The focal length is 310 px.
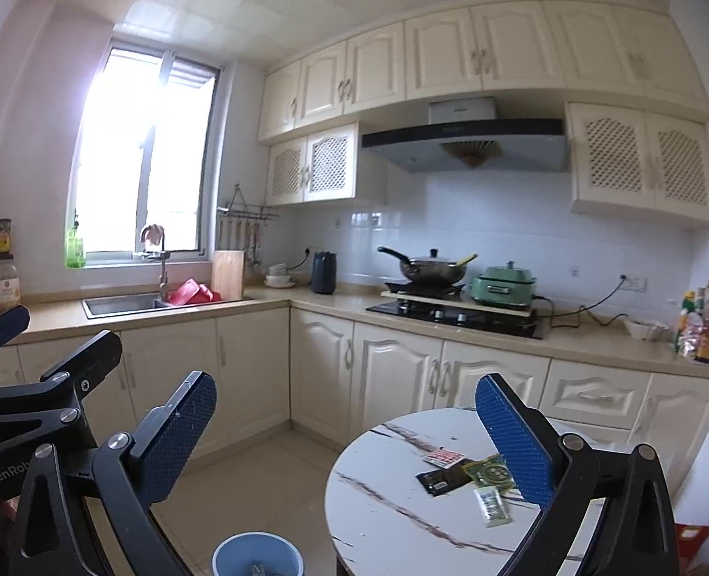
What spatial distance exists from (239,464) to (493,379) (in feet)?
5.119

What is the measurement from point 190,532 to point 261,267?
5.268 ft

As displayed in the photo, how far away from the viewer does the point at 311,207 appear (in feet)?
6.417

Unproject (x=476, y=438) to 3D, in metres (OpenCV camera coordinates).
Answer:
(0.241, 0.294, 0.524)

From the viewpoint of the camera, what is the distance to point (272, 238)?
2034 mm

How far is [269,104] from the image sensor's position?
1775 millimetres

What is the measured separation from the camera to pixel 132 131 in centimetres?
128.6

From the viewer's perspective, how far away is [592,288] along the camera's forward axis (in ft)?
3.839

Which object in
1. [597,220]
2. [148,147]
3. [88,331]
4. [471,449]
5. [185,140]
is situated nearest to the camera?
[471,449]

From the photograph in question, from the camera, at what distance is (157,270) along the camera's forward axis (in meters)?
1.363

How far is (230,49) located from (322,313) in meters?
1.803

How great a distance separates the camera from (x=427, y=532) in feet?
0.993

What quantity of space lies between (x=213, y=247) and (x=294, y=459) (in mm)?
1266

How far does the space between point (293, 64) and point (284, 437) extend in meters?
2.323

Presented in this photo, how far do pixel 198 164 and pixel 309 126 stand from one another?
2.410 ft

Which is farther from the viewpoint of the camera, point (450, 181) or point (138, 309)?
point (450, 181)

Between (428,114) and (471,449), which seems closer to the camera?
(471,449)

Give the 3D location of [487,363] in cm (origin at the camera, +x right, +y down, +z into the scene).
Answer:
(46.2, 26.0, 98.6)

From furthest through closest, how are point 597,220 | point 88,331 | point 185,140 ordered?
1. point 185,140
2. point 597,220
3. point 88,331

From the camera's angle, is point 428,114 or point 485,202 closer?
point 428,114

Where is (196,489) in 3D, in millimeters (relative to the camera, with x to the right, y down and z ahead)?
(-686, 892, 1025)

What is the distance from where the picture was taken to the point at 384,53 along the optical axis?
125.4 cm

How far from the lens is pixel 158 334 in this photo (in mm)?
963
